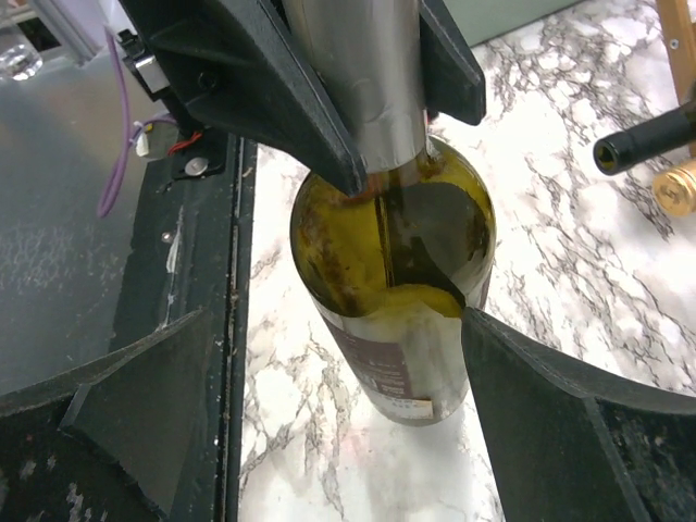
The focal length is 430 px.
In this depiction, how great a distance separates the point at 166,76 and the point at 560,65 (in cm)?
49.5

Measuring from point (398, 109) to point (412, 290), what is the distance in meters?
0.06

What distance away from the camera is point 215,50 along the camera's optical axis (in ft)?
0.35

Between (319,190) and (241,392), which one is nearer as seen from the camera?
(319,190)

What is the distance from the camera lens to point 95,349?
0.43 metres

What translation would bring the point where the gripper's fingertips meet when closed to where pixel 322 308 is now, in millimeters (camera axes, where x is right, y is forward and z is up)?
(-4, 1, 4)

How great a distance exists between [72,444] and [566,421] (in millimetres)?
89

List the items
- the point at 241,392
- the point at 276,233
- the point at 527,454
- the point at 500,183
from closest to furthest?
the point at 527,454 < the point at 241,392 < the point at 500,183 < the point at 276,233

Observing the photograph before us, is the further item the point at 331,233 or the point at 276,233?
the point at 276,233

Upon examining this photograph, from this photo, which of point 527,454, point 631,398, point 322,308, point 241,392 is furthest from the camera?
point 241,392

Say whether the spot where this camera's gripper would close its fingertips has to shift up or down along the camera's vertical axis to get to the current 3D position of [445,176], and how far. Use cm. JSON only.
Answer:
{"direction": "up", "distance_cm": 4.5}

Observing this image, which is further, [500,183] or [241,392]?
[500,183]

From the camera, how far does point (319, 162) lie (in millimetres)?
101

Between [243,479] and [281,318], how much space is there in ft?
0.45

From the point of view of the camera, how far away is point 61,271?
492 millimetres

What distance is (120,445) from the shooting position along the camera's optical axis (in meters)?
0.09

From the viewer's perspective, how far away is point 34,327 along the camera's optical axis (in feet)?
1.50

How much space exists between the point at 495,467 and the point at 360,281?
64mm

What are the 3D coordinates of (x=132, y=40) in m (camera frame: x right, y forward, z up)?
(-0.218, 0.419, 0.223)

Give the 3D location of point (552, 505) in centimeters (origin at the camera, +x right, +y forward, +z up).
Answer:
(3.9, 8.2, -4.7)

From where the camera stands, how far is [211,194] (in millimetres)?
504

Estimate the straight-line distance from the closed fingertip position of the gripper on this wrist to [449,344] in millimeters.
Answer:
46

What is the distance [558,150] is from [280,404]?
0.36 meters

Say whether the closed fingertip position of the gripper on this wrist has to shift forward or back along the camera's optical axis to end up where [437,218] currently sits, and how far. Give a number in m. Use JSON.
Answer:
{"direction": "back", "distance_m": 0.027}

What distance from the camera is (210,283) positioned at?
440 millimetres

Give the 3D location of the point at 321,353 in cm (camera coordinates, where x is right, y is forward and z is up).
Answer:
(-2.6, 37.3, -7.8)

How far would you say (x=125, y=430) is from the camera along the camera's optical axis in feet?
0.31
